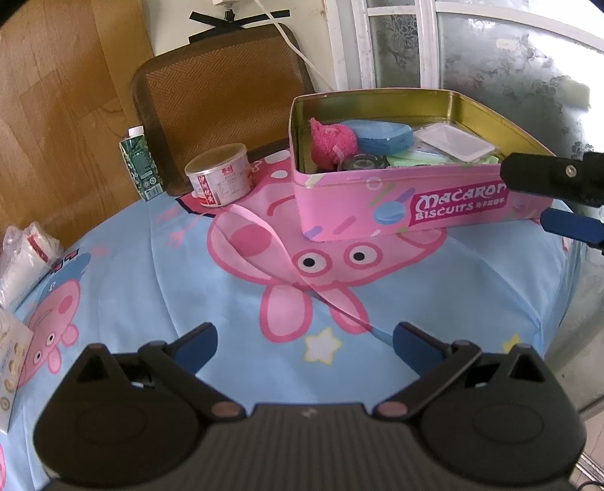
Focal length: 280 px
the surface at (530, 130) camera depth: 33 centimetres
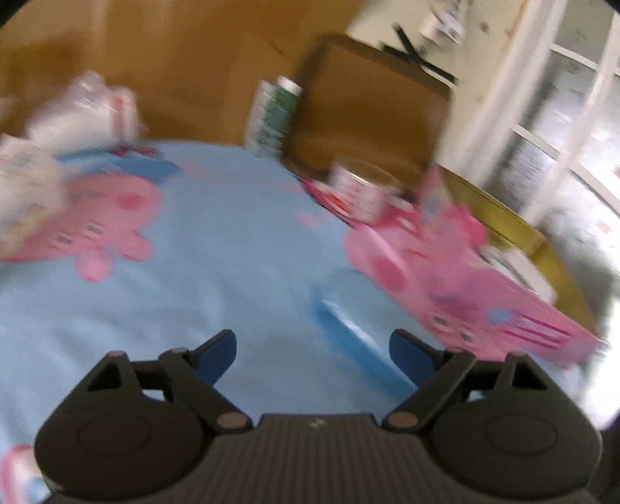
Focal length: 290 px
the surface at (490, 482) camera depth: 3 centimetres
